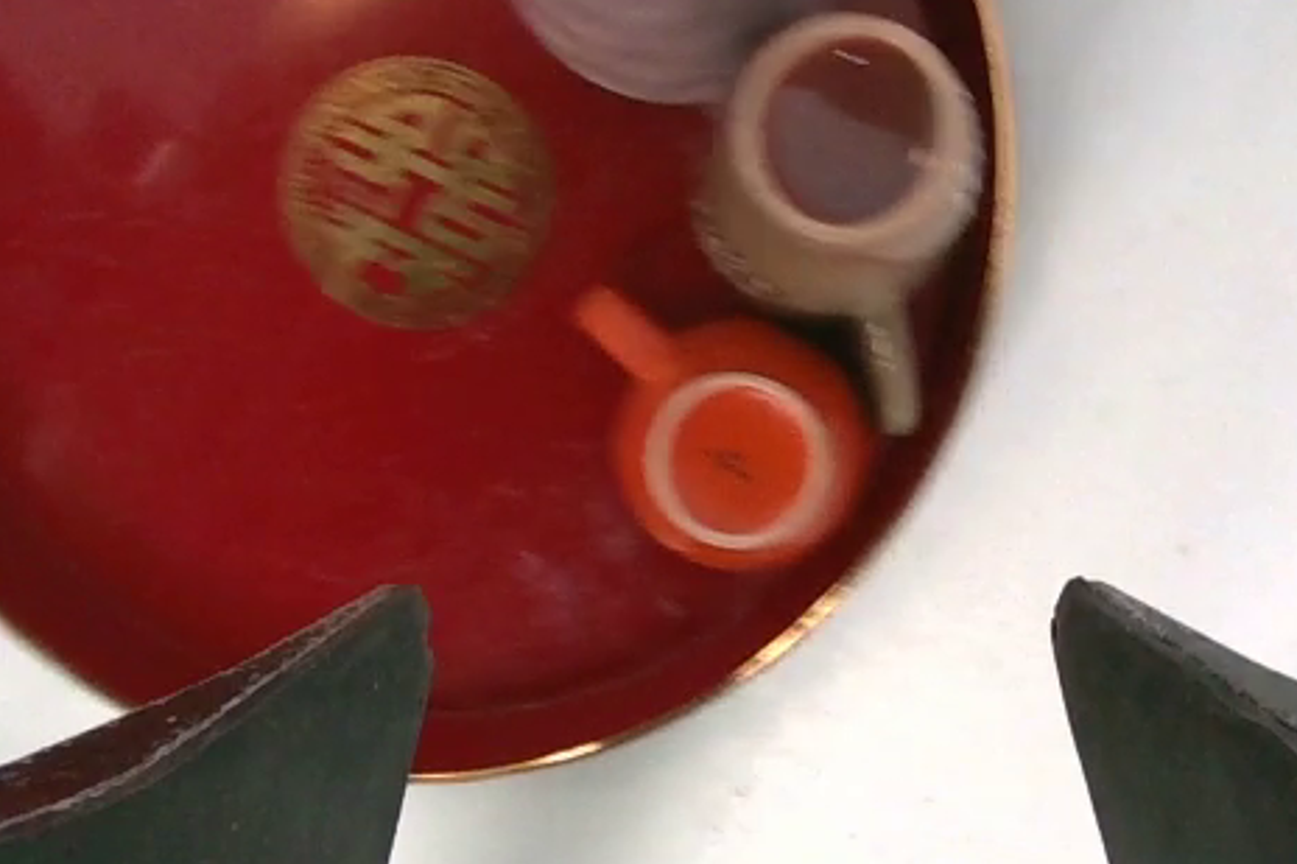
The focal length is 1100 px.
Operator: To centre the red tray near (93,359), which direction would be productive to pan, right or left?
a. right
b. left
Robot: b
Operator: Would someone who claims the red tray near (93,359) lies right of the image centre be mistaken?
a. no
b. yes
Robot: b
